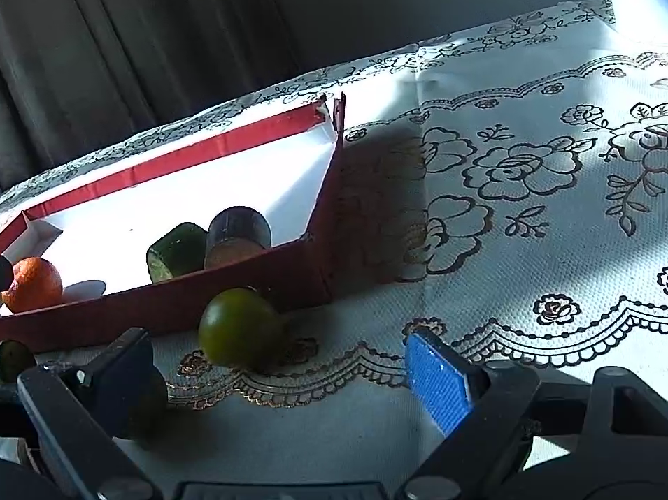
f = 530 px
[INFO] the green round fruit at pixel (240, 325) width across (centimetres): 3.5
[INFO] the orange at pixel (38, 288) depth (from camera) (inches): 12.6
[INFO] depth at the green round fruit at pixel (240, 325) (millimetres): 208
